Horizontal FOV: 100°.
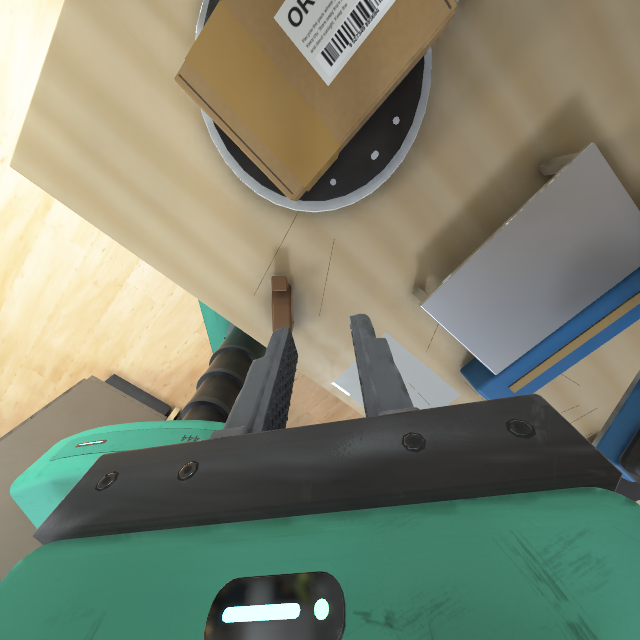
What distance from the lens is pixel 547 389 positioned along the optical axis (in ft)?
1.284

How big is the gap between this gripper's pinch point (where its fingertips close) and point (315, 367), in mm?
235

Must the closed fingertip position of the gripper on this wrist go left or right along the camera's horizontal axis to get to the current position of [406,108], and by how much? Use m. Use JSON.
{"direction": "right", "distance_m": 0.075}

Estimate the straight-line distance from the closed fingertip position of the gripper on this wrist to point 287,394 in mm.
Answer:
45

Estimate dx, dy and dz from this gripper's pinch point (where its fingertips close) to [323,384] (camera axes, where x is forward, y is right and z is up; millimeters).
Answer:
(239, 3, -86)

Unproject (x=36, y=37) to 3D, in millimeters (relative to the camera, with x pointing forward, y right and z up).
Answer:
(907, -970, 966)

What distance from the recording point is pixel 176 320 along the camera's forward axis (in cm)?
131.2

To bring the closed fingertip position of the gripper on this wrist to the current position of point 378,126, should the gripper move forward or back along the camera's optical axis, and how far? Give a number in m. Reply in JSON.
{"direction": "forward", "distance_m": 0.087}

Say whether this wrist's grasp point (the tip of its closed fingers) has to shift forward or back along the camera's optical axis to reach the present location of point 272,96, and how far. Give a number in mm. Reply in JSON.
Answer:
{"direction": "forward", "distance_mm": 35}

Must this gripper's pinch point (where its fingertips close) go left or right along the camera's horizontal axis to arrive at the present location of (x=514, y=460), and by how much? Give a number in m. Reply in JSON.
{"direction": "right", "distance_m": 0.033}

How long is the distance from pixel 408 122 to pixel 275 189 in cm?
13.4

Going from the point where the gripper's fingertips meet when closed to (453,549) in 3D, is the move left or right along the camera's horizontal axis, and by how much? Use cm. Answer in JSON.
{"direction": "right", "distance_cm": 1.7}

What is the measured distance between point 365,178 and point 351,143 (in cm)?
3.2

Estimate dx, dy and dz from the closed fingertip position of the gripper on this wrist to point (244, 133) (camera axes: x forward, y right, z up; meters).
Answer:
(0.044, -0.057, 0.147)

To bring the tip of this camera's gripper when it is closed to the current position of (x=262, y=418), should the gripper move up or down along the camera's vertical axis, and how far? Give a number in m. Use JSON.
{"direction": "down", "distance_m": 0.024}

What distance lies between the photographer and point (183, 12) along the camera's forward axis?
0.777 feet

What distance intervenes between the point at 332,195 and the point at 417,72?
11.8cm

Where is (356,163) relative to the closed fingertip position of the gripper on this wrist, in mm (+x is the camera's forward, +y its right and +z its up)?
(98, 33, 157)

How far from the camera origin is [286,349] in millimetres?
131

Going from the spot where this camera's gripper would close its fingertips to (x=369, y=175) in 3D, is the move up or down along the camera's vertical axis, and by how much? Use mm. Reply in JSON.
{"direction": "up", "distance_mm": 148}
